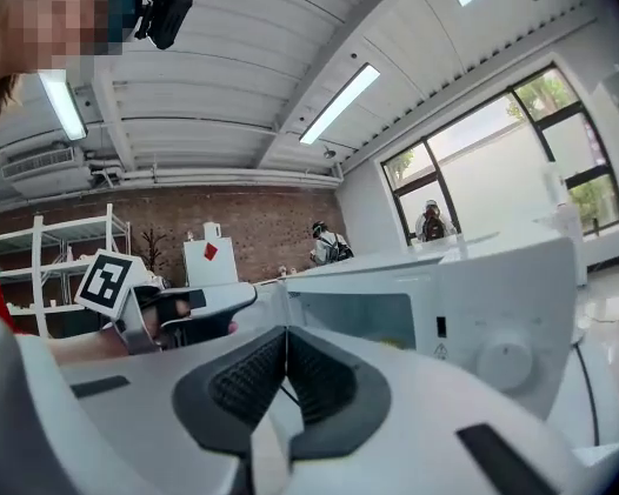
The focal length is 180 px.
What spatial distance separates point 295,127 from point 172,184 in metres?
1.848

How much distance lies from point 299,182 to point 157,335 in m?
3.240

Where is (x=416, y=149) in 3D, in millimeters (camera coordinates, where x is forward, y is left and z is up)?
(2551, -1815, 1589)

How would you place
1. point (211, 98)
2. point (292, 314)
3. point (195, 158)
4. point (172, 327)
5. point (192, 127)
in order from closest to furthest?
point (172, 327) < point (292, 314) < point (211, 98) < point (192, 127) < point (195, 158)

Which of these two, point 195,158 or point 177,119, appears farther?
point 195,158

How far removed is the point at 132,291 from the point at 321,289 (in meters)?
0.237

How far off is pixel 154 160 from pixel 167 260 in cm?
136.4

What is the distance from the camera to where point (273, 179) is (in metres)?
2.722

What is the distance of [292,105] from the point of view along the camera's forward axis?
1591 mm

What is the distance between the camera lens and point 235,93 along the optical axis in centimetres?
134.5

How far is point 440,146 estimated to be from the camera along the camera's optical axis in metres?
2.234

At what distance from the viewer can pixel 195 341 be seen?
154mm

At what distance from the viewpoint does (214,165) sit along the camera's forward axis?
2.385 m

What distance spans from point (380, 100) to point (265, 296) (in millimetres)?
2789

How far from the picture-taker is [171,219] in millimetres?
1956

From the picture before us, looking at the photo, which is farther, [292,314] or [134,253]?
[134,253]

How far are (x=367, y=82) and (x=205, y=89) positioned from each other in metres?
1.544

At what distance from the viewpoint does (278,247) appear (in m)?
2.822

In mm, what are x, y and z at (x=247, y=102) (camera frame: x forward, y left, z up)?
(1512, 632, 1576)

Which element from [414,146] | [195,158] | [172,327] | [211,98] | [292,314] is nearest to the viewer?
[172,327]

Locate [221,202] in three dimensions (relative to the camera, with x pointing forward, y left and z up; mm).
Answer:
(2414, 1308, 672)

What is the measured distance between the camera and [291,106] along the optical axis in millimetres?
1614

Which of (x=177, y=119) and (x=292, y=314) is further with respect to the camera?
(x=177, y=119)
